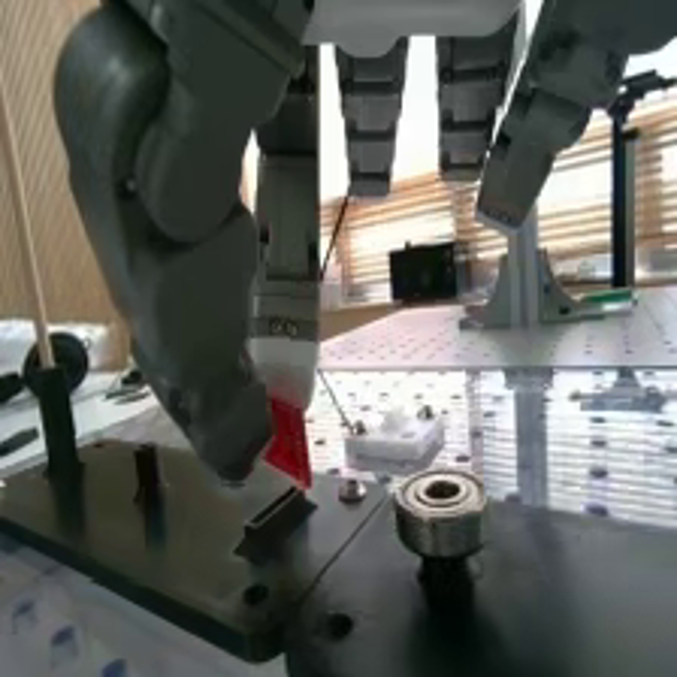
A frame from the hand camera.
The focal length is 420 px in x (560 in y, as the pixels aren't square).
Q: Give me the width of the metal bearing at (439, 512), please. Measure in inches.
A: Approx. 0.8 inches
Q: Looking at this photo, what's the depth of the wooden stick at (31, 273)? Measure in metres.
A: Approx. 0.203 metres
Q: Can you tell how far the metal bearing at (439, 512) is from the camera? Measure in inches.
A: Approx. 3.7 inches
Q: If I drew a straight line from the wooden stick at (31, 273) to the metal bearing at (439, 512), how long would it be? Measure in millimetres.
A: Approx. 214 millimetres
